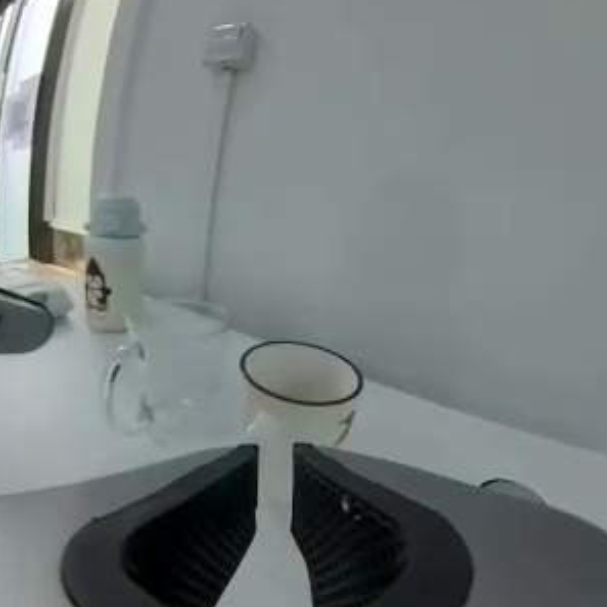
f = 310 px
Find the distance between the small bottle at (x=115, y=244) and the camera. 36.9 centimeters
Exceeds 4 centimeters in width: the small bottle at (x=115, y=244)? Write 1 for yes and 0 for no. 1
